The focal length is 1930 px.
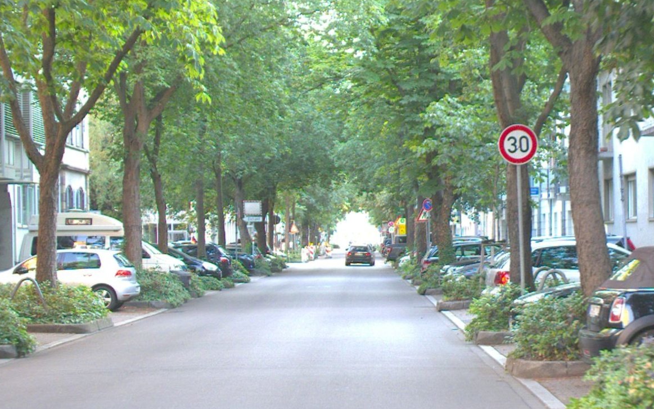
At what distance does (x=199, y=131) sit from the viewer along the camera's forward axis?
198 feet

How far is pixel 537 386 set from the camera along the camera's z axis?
784 inches

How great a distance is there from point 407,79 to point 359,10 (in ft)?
19.0

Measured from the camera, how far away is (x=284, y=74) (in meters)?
58.9

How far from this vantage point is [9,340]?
27.1 metres

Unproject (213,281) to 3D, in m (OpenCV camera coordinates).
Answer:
(-3.37, 2.26, 57.22)

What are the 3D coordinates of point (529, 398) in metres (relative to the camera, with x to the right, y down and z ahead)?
(1.93, 1.84, 18.28)

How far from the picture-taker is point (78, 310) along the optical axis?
114ft

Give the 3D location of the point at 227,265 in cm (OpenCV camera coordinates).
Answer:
(-344, 209, 6663)

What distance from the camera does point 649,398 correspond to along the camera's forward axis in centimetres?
1270

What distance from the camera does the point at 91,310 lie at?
34.8m

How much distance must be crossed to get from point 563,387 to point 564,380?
820 millimetres

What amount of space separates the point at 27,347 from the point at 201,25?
40.8 ft

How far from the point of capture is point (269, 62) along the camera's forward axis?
48722mm

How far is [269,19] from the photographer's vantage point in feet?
152
